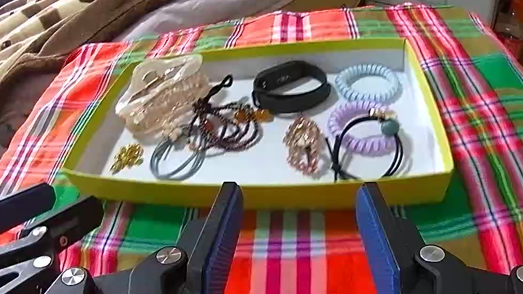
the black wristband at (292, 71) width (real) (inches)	3
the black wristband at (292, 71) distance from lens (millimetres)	298
